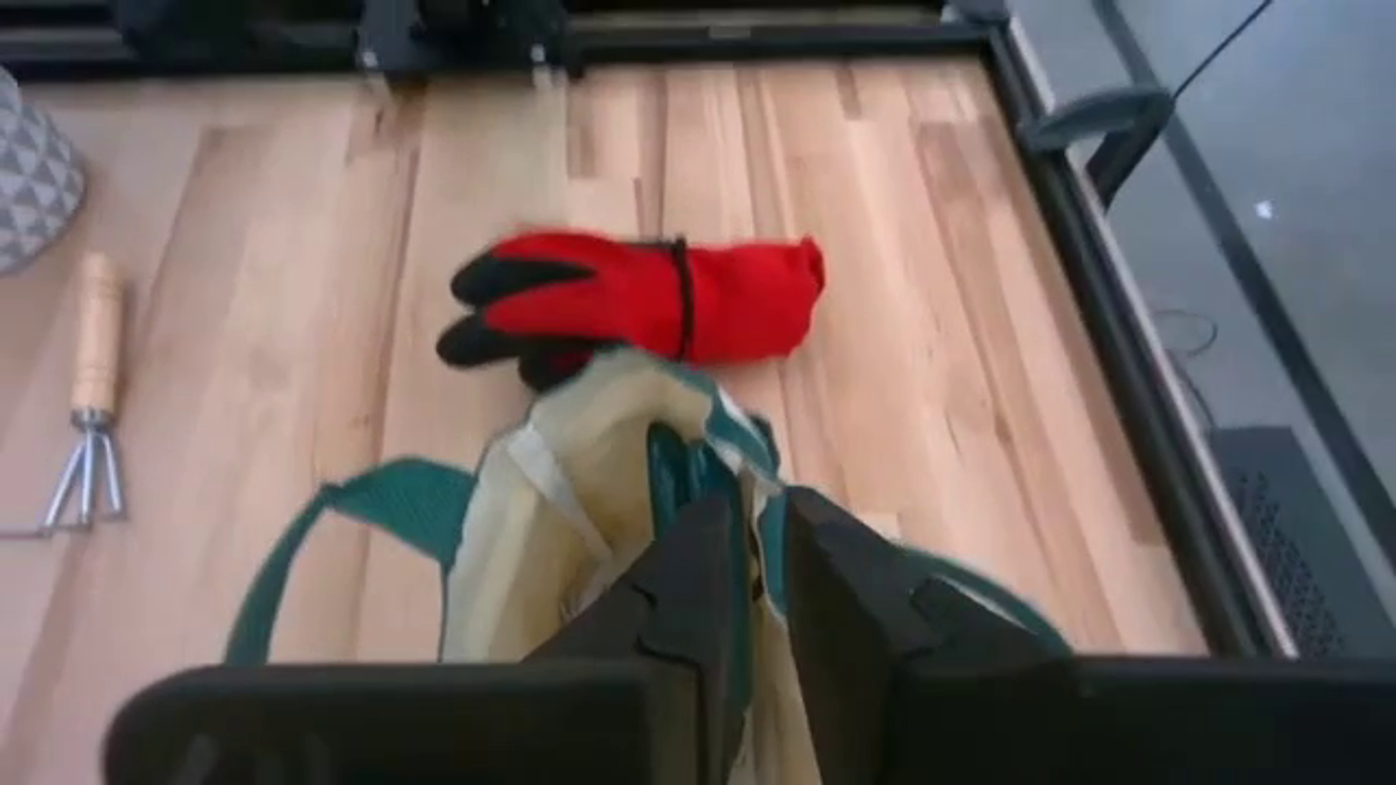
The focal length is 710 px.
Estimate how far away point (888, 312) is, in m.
0.401
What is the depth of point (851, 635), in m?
0.074
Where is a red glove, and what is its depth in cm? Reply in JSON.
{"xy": [570, 293], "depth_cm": 31.6}
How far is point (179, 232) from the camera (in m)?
0.407
